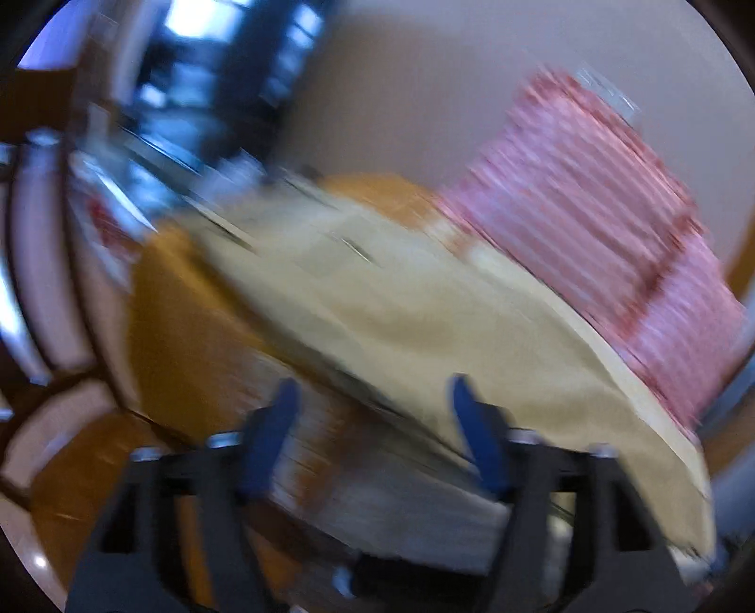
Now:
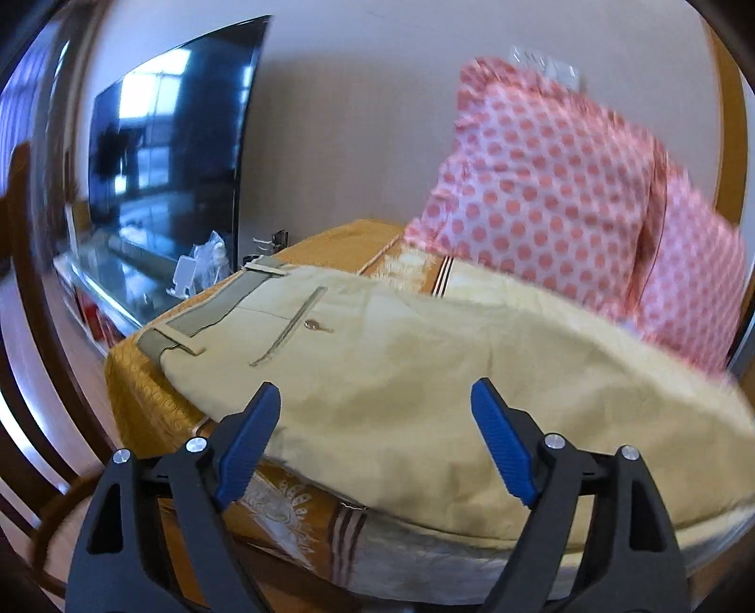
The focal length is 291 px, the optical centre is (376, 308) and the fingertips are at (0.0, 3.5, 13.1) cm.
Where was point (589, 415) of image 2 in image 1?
[576, 402]
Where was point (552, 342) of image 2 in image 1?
[553, 331]
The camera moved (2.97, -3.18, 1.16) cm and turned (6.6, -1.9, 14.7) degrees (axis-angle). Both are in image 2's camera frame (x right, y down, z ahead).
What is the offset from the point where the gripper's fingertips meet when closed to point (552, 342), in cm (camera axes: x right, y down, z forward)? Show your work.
Same point in image 1: (553, 331)
Lens distortion: too large to triangulate
Depth ~ 27.6 cm
Right of the camera ~ 19.4 cm
Down from the camera ~ 3.8 cm
From the fingertips = (right, down, depth) - fingertips = (19.4, 3.8, 27.6) - (0.0, 3.5, 13.1) = (19.4, 0.3, 14.5) cm
Would closing now pinch that exact spot? no
